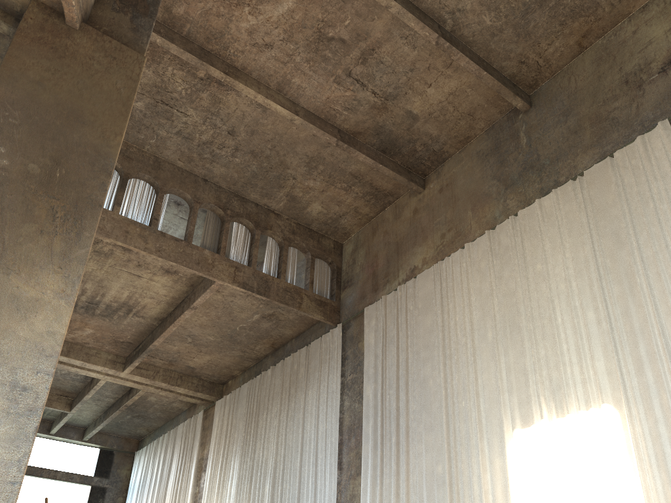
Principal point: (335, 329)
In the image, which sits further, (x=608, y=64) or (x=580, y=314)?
(x=608, y=64)

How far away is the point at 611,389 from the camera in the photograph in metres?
8.47

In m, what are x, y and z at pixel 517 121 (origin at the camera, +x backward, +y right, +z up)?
(-12.23, 3.88, 4.42)

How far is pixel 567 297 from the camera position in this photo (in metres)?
9.58

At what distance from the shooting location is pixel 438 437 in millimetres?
11041

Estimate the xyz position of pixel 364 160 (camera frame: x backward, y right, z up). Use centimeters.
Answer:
(-1351, 67, 397)

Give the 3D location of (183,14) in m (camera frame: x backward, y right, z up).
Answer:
(-10.89, -2.88, 5.95)

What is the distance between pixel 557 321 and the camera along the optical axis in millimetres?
9615

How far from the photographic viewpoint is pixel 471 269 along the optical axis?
1177cm

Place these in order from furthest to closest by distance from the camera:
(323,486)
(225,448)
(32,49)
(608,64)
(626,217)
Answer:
1. (225,448)
2. (323,486)
3. (608,64)
4. (626,217)
5. (32,49)

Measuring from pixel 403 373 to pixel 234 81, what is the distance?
700 cm

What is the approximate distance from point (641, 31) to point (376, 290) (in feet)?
25.0

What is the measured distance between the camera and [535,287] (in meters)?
10.2

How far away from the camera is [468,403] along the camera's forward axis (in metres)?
10.6

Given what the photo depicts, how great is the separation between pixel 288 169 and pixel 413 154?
10.2 ft

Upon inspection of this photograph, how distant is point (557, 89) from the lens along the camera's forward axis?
11.6 metres

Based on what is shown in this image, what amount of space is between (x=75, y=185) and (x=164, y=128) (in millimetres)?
9282

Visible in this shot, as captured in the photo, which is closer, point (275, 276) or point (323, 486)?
point (323, 486)

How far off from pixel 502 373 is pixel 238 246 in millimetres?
7886

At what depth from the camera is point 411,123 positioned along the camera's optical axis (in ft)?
42.6

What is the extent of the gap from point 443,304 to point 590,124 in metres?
4.34

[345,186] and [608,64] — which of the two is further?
[345,186]

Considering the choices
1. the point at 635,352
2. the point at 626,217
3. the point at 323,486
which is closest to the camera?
the point at 635,352
